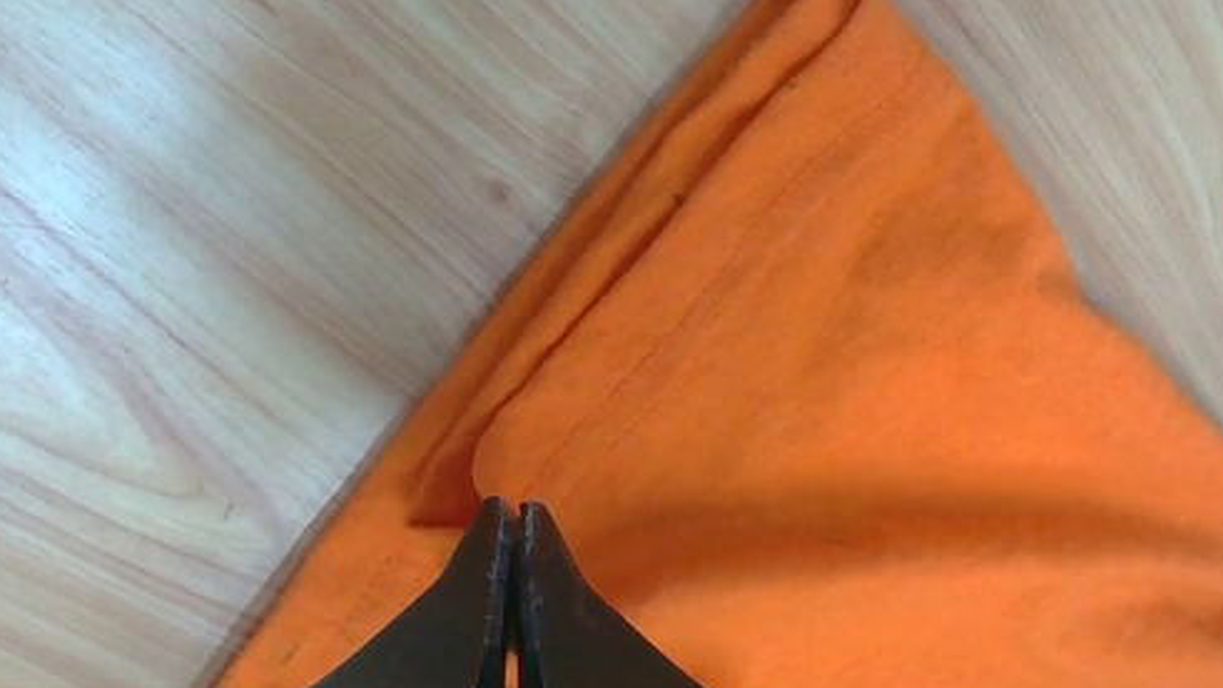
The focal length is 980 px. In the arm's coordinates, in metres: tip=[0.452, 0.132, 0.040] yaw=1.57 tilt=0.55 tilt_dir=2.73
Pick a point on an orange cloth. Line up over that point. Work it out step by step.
Orange cloth: at (820, 410)
Going straight down, the gripper lands at: (487, 486)
Offset right in the picture ≈ 0.063 m
Offset up in the picture ≈ 0.008 m
Picture right, in the arm's axes = (cos(yaw), sin(yaw)) = (cos(1.57), sin(1.57)) = (0.001, 1.000)
Picture up, in the arm's axes = (-sin(yaw), cos(yaw)) = (-1.000, 0.001)
Move = offset right × picture right + offset up × picture up = 0.063 × (0.001, 1.000) + 0.008 × (-1.000, 0.001) = (-0.008, 0.063) m
New position = tip + move = (0.452, 0.132) + (-0.008, 0.063) = (0.444, 0.195) m
Distance to move = √((-0.008)² + 0.063²) = 0.064 m
Already lined up (within 0.02 m)? 0.064 ≥ 0.02, so no
